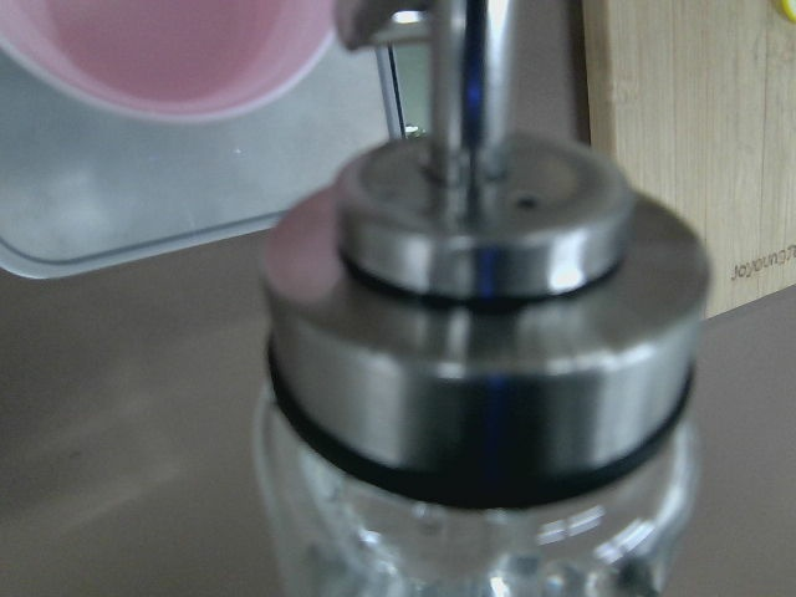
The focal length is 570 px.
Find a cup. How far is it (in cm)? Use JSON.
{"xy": [180, 61], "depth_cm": 18.1}
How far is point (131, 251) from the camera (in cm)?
19.6
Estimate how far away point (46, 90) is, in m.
0.175
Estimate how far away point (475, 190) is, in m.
0.241
